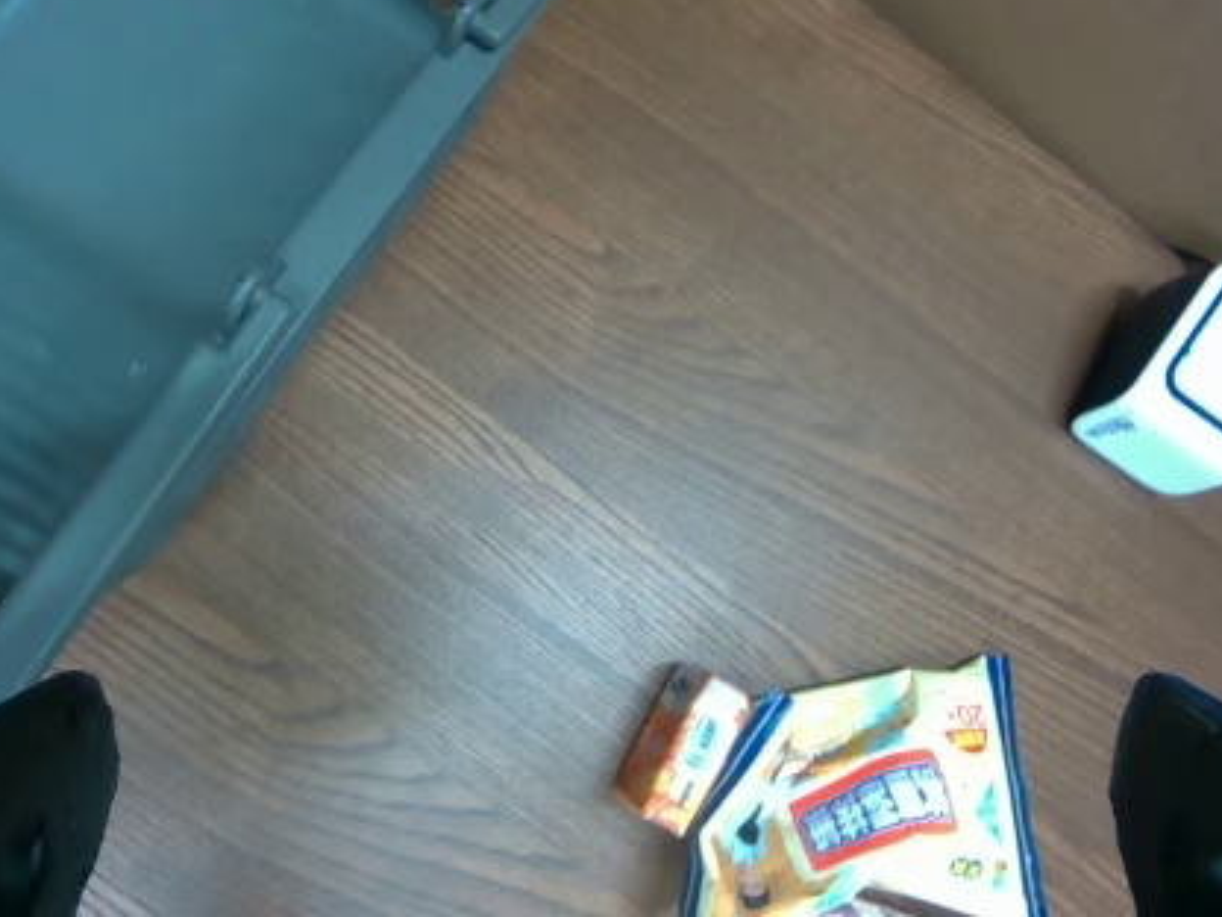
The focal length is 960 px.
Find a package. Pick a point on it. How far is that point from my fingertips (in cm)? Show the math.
Where the fingertips would meet: pixel (589, 729), depth ~ 9.5 cm
Package: pixel (865, 824), depth ~ 47.9 cm
Forward = object depth - fingertip depth = 47.9 - 9.5 = 38.4 cm
Right of the fingertips ~ 13.5 cm
Down from the fingertips ~ 18.5 cm
Total distance = sqrt(forward**2 + right**2 + down**2) = sqrt(38.4**2 + 13.5**2 + 18.5**2) = 44.7 cm
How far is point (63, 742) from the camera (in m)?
0.086
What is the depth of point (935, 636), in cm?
55.8
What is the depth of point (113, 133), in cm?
47.7
